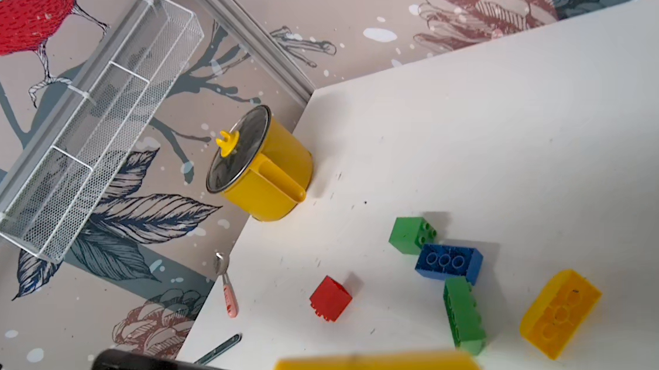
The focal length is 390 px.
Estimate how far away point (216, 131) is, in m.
0.826
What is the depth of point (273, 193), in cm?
66.4
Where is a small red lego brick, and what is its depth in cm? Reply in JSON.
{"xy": [331, 298], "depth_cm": 49.8}
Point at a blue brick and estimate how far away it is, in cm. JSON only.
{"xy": [444, 262], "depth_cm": 41.9}
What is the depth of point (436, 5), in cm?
59.0
